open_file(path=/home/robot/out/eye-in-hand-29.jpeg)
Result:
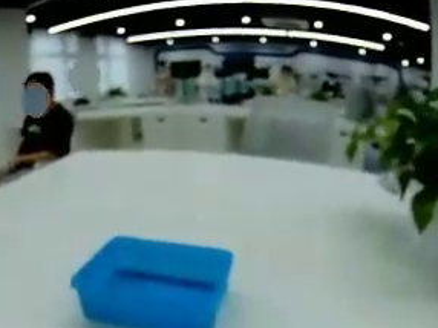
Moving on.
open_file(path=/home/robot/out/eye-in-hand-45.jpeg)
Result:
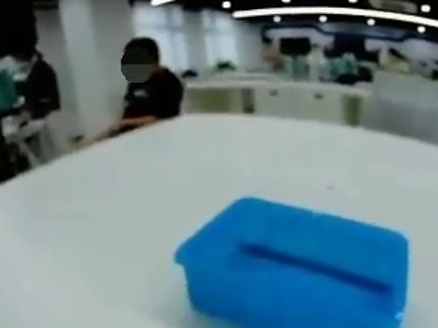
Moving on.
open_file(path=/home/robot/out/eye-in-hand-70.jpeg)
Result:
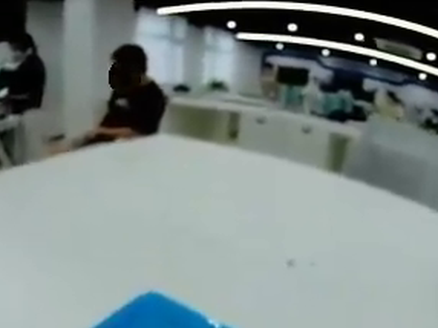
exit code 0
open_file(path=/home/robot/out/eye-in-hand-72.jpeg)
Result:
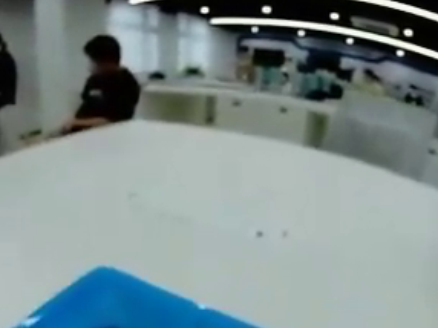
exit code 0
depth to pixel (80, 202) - 17.6 inches.
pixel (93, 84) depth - 77.3 inches.
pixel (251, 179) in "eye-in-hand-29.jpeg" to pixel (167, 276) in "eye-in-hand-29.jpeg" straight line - 20.0 inches.
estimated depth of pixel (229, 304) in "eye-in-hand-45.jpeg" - 8.9 inches.
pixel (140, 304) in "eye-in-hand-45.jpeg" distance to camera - 10.2 inches.
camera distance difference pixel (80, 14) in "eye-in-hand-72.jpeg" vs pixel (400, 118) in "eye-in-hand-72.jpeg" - 85.6 inches.
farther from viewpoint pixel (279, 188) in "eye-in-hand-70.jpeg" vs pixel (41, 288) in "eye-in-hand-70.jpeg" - Pixel (279, 188) in "eye-in-hand-70.jpeg".
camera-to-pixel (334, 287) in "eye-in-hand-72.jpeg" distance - 11.9 inches.
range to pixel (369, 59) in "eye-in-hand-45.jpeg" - 184.0 inches.
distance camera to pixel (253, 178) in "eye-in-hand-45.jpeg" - 21.6 inches.
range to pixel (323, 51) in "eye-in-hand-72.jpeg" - 197.0 inches.
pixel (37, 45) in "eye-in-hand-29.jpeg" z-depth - 178.6 inches.
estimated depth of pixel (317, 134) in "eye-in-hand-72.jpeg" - 111.1 inches.
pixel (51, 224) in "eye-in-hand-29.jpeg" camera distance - 23.6 inches.
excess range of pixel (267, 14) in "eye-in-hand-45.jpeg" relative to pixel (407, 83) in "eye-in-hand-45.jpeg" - 167.3 inches.
